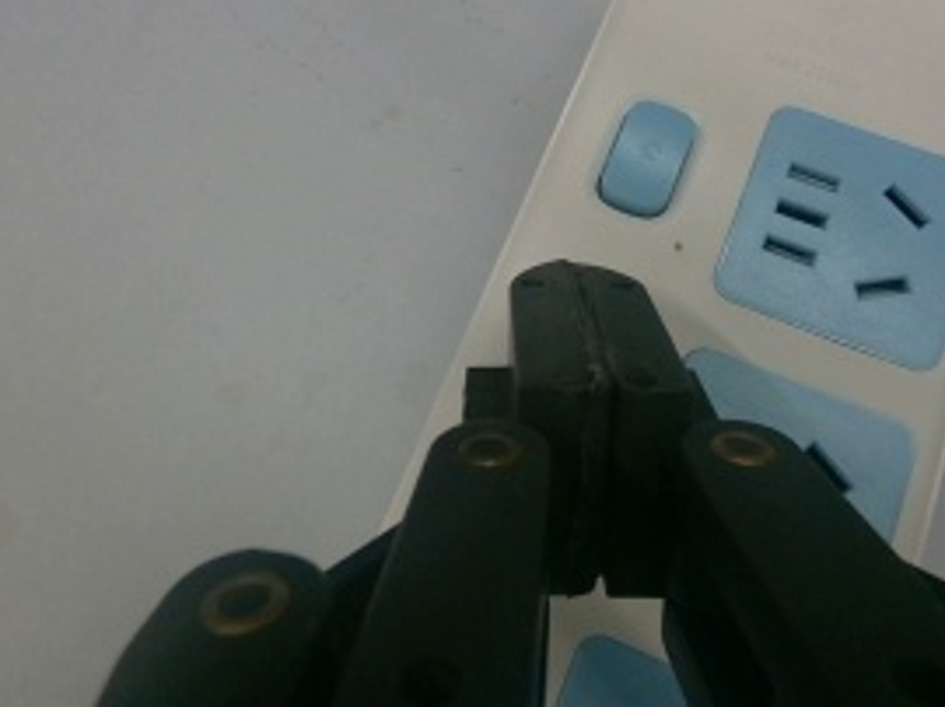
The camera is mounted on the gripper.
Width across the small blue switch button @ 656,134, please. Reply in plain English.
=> I'd put it at 1.1 cm.
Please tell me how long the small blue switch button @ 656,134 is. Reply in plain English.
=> About 1.9 cm, I think.
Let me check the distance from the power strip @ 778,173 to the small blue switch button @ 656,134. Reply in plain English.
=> Close to 2.0 cm.
